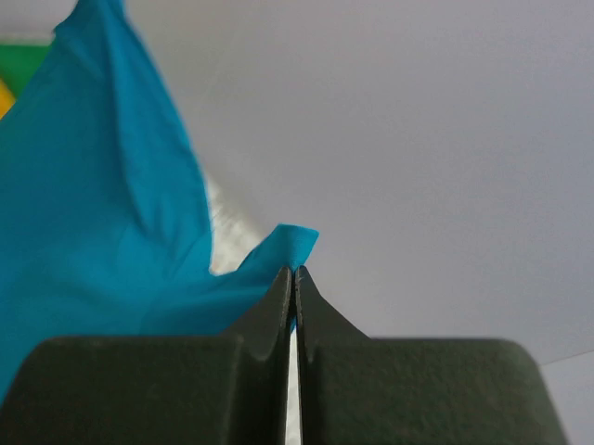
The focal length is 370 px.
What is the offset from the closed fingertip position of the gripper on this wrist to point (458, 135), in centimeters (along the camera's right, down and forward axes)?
(25.4, -16.1, 41.7)

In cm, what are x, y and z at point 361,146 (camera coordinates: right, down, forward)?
(11.5, -14.3, 65.2)

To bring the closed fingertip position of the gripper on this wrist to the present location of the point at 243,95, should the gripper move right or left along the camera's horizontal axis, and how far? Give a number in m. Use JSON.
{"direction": "left", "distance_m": 0.108}

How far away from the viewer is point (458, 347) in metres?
0.033

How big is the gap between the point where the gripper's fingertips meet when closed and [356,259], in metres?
0.599

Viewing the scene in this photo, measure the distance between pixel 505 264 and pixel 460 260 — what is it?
68mm

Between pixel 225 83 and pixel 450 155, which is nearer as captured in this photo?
pixel 450 155

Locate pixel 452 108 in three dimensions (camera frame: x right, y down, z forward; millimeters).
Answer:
(239, -183, 559)

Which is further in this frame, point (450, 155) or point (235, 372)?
point (450, 155)

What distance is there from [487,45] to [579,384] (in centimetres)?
51.4

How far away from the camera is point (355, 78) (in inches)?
24.35

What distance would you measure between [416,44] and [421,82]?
57mm

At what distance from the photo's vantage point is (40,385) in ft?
0.102

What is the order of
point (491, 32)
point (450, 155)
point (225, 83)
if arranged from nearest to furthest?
point (491, 32)
point (450, 155)
point (225, 83)

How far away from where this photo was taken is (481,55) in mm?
519

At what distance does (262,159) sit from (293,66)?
7.78 inches

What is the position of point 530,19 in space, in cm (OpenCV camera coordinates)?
(31.1, -27.6, 48.0)

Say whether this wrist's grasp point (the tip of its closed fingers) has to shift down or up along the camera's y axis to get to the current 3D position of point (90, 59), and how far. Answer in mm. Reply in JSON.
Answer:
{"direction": "up", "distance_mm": 198}

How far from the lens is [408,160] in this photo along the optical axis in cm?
61.7

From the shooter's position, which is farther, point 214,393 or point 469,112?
point 469,112

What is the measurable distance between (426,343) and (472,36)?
2.002ft

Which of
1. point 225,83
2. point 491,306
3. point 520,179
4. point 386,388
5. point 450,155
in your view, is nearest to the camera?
point 386,388

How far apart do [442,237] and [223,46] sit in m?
0.561

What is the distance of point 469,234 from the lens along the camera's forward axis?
0.607 metres

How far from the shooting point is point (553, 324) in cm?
58.4

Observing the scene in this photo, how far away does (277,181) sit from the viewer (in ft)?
2.524

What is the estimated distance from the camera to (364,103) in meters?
0.624
